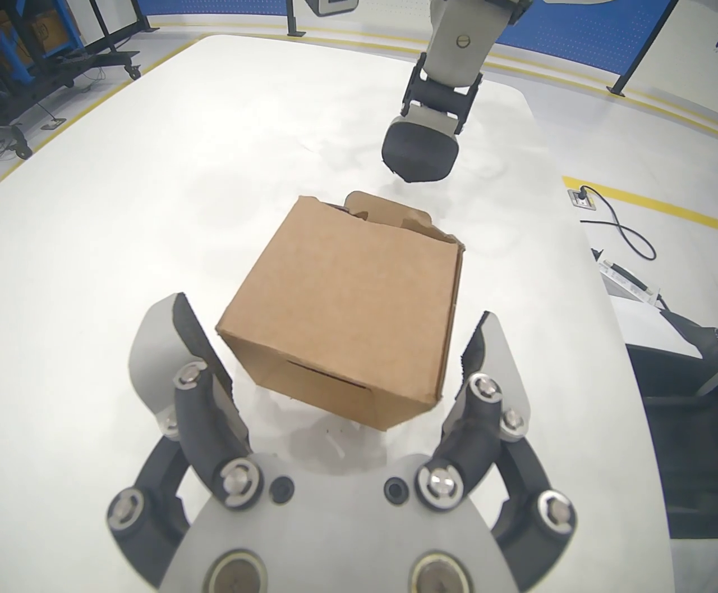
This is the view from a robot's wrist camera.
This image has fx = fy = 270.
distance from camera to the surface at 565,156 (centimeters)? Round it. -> 148
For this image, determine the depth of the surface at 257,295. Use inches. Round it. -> 4
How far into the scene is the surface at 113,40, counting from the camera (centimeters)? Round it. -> 213
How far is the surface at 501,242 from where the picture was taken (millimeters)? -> 243
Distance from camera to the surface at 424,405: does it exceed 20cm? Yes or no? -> No
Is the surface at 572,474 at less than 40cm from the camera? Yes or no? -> Yes
